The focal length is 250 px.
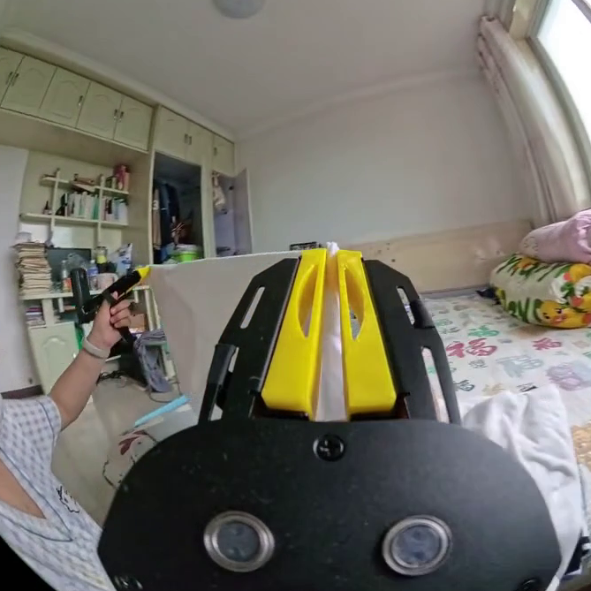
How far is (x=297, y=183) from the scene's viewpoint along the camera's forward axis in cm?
356.5

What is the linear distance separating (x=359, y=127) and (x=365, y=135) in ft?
0.55

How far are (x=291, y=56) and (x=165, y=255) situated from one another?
122.43 inches

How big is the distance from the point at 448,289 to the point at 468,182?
4.726 feet

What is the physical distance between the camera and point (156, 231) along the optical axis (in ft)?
9.64

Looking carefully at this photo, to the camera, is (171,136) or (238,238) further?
(238,238)

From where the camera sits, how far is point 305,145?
11.275ft

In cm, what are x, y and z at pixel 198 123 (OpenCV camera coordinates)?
(-164.6, -262.2, 320.3)

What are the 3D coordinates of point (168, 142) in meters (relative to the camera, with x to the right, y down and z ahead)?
(-1.864, -2.024, 2.839)

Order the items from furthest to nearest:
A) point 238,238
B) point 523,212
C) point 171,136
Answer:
point 238,238 → point 171,136 → point 523,212

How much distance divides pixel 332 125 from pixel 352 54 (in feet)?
3.82

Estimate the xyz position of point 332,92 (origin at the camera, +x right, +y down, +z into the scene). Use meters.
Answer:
(0.480, -3.067, 2.946)

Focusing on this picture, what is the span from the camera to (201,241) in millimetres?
3531

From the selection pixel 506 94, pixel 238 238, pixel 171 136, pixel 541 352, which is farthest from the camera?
pixel 238 238

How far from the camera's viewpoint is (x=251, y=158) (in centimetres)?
389.9

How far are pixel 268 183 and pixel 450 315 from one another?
3290 mm

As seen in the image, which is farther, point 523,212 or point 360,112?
point 360,112

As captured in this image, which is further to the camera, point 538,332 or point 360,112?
point 360,112

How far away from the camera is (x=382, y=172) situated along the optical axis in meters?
2.98

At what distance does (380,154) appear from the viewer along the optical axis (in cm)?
294.4

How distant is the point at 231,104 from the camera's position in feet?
10.13

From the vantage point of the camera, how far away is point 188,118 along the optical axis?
303.4 cm

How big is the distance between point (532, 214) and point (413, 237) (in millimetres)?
1611
